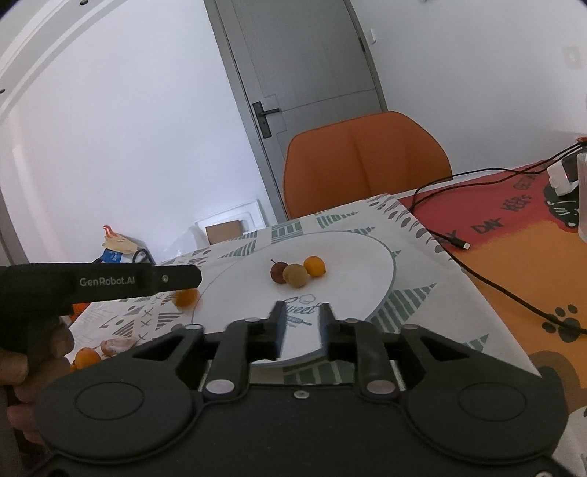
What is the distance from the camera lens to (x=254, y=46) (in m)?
1.37

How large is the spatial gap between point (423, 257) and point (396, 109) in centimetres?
146.8

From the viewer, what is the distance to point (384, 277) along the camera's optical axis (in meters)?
0.23

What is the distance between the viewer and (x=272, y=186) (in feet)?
5.65

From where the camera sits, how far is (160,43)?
129.9 centimetres

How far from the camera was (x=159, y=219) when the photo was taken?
1.78 meters

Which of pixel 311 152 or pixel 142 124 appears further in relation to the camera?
pixel 142 124

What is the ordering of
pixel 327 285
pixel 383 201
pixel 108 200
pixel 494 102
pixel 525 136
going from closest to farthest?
pixel 327 285 → pixel 383 201 → pixel 525 136 → pixel 494 102 → pixel 108 200

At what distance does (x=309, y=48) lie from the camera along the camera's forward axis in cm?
139.2

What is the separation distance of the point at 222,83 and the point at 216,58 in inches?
7.23

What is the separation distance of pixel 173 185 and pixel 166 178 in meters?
0.07

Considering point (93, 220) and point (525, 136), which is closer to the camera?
point (525, 136)

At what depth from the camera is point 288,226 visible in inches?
20.51

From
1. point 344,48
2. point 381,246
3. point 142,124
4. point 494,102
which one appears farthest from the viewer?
point 142,124

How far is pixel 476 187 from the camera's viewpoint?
0.44 meters

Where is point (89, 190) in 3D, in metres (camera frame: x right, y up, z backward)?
(-1.677, 0.414, -1.655)

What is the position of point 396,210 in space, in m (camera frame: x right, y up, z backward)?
(0.146, 0.051, -0.407)

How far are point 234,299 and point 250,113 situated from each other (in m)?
1.52

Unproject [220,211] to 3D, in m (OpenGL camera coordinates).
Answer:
(-0.548, 0.210, -1.784)

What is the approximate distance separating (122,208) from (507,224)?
7.158 ft

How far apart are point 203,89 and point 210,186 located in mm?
657

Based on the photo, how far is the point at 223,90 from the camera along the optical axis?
148.0cm

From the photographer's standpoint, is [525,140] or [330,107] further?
[330,107]
